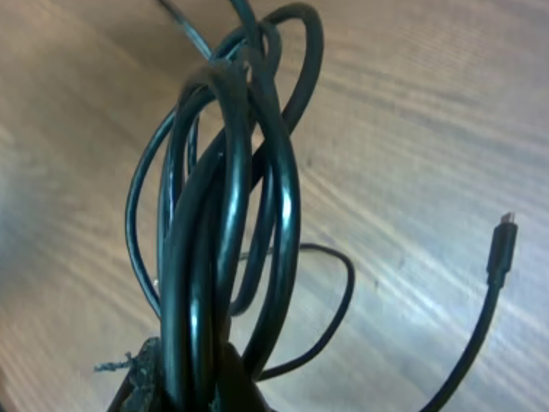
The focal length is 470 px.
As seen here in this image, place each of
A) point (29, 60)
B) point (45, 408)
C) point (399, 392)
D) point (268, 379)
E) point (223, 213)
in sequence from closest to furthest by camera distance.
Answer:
point (223, 213) → point (399, 392) → point (268, 379) → point (45, 408) → point (29, 60)

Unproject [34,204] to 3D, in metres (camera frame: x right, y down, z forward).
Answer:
(-0.268, -0.001, 0.495)

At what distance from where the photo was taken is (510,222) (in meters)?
0.38

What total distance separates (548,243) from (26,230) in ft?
1.58

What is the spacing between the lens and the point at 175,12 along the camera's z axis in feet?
1.67

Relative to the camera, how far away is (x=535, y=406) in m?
0.35

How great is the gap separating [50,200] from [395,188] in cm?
35.5

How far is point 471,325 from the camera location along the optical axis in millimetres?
369

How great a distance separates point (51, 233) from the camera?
0.48m

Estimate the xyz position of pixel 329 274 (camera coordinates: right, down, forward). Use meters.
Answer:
(0.043, 0.056, 0.401)

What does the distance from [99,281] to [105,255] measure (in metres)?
0.03

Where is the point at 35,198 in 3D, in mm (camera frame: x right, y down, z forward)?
(-267, -8, 496)

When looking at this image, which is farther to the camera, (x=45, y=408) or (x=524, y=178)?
(x=45, y=408)

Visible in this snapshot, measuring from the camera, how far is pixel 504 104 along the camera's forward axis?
1.320 feet

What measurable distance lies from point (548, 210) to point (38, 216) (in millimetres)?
471

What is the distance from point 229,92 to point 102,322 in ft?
1.32

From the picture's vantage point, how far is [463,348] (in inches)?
14.40

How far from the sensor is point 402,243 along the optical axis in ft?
1.29

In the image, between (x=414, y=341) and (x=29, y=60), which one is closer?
(x=414, y=341)

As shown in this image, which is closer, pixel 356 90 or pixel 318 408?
pixel 318 408

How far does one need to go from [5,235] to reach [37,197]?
0.188 ft

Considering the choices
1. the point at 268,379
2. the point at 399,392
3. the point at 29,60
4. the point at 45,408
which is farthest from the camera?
the point at 29,60

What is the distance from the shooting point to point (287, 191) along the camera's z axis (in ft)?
0.29
